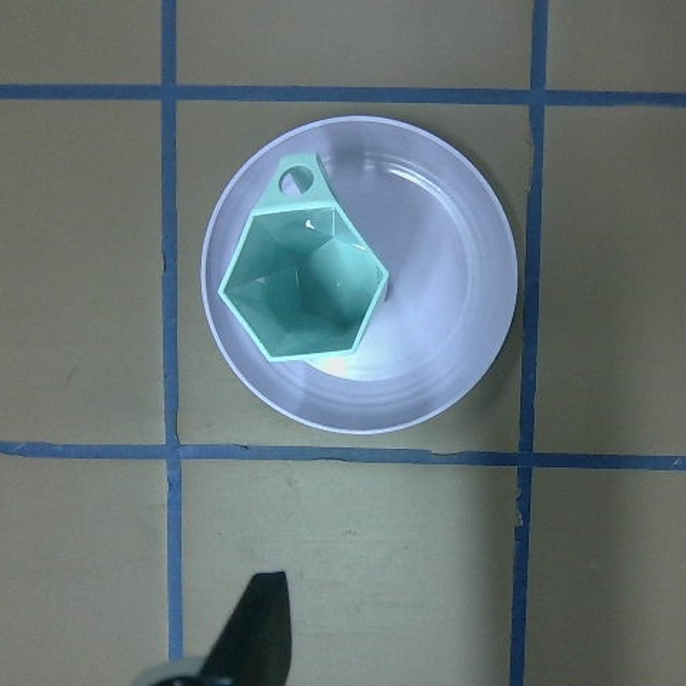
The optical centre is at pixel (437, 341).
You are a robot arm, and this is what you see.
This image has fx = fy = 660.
Query: Give the 3D coordinates of the cup relative to the camera origin, in mm, with the axis convention x right, y down, z forward.
Result: -91, -41, 442
